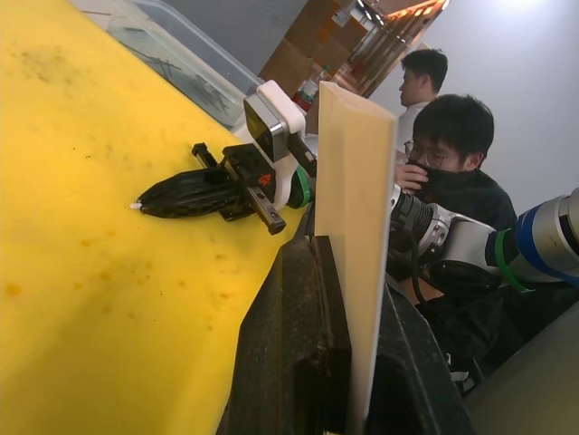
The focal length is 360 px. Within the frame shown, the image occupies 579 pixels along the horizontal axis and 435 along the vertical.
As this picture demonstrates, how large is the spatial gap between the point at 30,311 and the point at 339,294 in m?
0.16

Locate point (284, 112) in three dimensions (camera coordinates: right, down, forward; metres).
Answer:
(-0.004, -0.074, 0.245)

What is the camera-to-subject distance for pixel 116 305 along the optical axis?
18.8cm

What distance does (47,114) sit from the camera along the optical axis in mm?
256

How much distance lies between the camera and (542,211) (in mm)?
278

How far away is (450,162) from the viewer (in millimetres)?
916

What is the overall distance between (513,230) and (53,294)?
0.33 metres

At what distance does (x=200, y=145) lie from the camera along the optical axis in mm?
334

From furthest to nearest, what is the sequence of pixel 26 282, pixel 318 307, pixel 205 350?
pixel 205 350
pixel 26 282
pixel 318 307

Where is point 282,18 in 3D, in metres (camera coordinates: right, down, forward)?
(-0.020, -0.546, 0.961)

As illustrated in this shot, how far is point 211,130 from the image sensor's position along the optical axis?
40.7cm

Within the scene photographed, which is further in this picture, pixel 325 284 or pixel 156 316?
pixel 156 316

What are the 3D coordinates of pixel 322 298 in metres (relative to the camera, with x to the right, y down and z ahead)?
(0.006, 0.014, 0.065)

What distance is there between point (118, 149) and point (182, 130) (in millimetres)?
98

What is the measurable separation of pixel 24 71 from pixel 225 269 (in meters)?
0.22

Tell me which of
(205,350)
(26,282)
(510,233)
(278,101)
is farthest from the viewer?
(510,233)

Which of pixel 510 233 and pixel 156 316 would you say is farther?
pixel 510 233

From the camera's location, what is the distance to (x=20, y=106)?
0.24 m

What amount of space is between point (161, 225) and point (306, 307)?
21.0 cm

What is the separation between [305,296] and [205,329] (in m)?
0.17

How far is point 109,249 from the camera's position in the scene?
0.21 m

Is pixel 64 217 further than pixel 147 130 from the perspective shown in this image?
No

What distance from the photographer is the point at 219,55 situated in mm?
536
